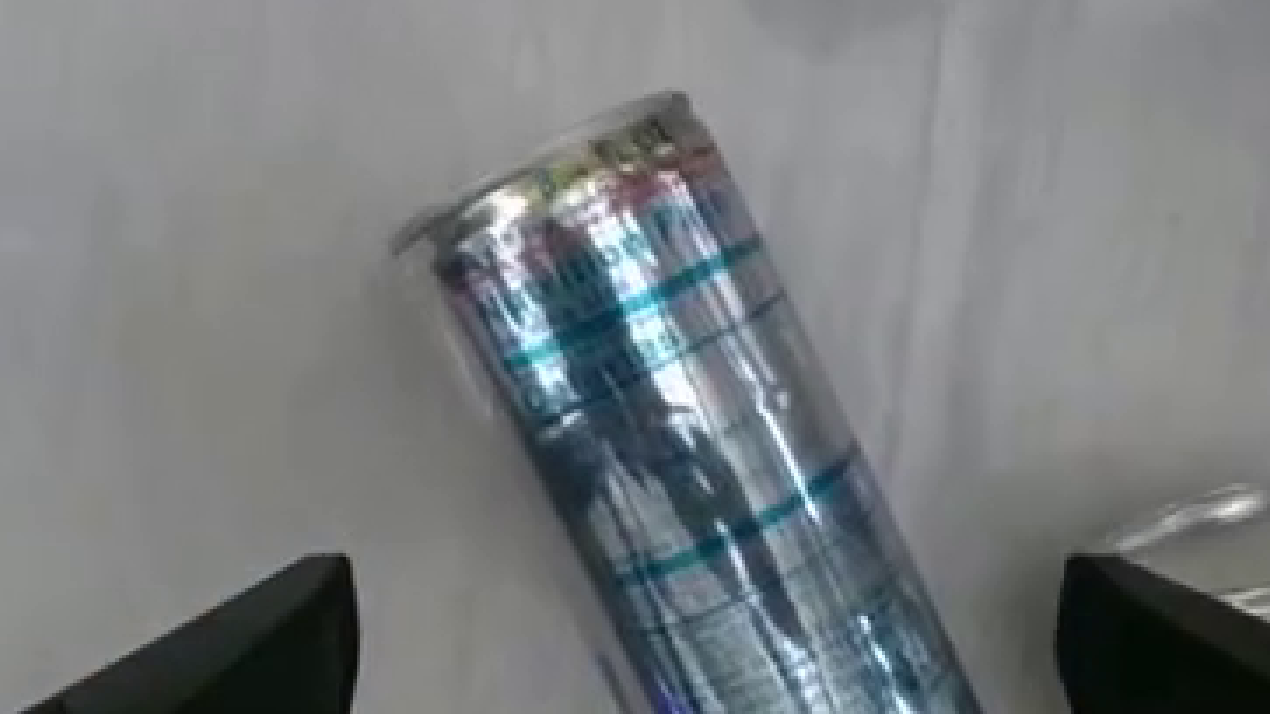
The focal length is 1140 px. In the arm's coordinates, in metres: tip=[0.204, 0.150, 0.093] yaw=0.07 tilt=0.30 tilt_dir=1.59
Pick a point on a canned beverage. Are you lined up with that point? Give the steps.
Canned beverage: pixel (781, 666)
Spot straight below the gripper: (677, 540)
Gap right in the picture ≈ 0.015 m
Gap up in the picture ≈ -0.019 m
Picture right, in the arm's axes = (cos(yaw), sin(yaw)) = (cos(0.07), sin(0.07)) = (0.998, 0.070)
Picture up, in the arm's axes = (-sin(yaw), cos(yaw)) = (-0.070, 0.998)
Move = gap right · picture right + gap up · picture up = 0.015 · (0.998, 0.070) + (-0.019) · (-0.070, 0.998) = (0.016, -0.018) m
New position = tip + move = (0.204, 0.150) + (0.016, -0.018) = (0.220, 0.132) m
Distance to move = √(0.016² + (-0.018)²) = 0.024 m
Lined up (within 0.02 m)? 0.024 ≥ 0.02, so no
